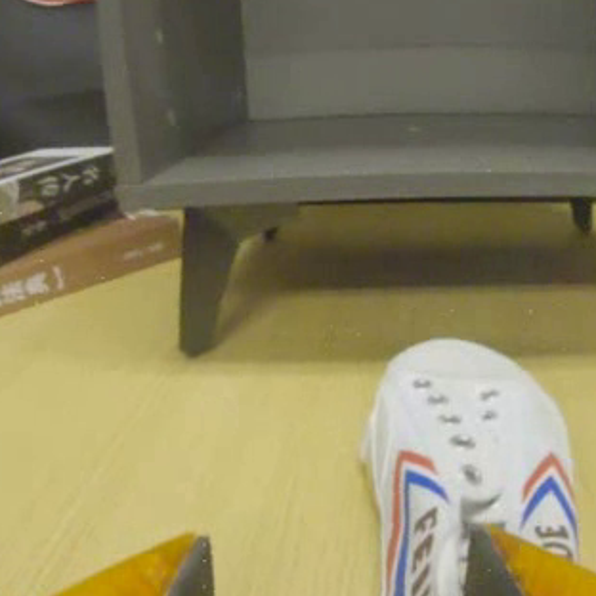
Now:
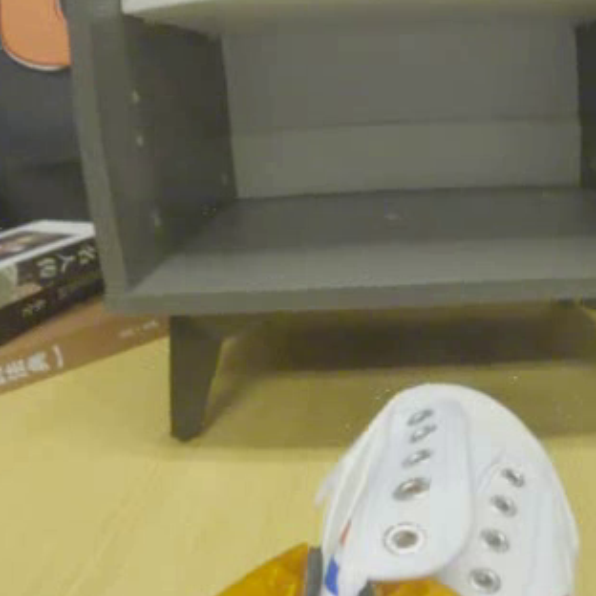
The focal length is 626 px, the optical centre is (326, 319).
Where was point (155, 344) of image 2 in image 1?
[162, 266]
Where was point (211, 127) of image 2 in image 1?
[225, 43]
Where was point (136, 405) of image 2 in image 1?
[139, 328]
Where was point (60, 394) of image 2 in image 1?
[59, 316]
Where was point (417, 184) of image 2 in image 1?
[436, 109]
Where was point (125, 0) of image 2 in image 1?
out of view
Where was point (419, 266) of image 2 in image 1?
[452, 164]
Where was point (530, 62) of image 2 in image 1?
out of view
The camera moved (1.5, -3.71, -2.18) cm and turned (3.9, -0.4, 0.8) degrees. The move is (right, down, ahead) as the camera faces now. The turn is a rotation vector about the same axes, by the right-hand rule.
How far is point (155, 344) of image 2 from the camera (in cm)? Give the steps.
In image 1: (162, 266)
Lens distortion: too large to triangulate
Depth by eye ≈ 54.9 cm
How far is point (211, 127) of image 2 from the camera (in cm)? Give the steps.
In image 1: (225, 43)
Lens distortion: too large to triangulate
Depth by eye ≈ 48.6 cm
